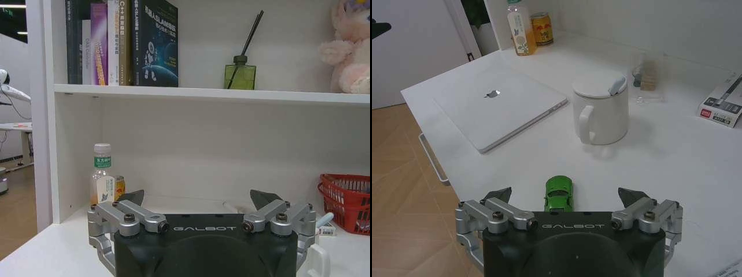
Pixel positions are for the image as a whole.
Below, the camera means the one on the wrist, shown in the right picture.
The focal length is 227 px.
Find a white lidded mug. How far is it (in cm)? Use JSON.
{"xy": [600, 112], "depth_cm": 33.6}
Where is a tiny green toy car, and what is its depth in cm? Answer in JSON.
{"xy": [558, 194], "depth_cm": 29.9}
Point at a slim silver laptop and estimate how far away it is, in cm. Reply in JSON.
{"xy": [500, 106], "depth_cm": 49.5}
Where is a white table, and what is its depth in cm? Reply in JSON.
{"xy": [672, 167], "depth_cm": 32.7}
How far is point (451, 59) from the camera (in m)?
2.299
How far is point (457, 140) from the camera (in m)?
0.450
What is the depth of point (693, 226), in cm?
26.3
